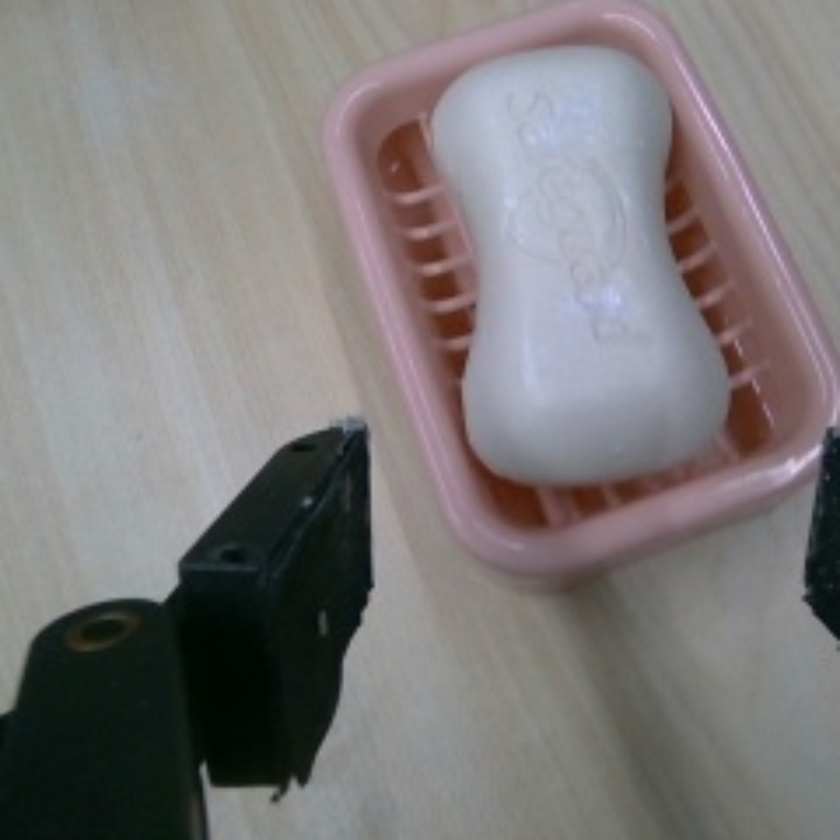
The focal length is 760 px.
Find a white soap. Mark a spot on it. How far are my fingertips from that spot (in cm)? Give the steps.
Where the fingertips would meet: at (576, 463), depth: about 11.2 cm
White soap: at (582, 264), depth: about 14.3 cm
Ahead = object depth - fingertip depth = 14.3 - 11.2 = 3.1 cm
Right of the fingertips: about 0.4 cm
Down from the fingertips: about -3.6 cm
Total distance = sqrt(ahead^2 + right^2 + down^2) = sqrt(3.1^2 + 0.4^2 + (-3.6)^2) = 4.8 cm
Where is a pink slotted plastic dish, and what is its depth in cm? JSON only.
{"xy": [379, 120], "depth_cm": 17.1}
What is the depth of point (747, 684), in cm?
16.9
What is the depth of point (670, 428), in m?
0.140
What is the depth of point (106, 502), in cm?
18.3
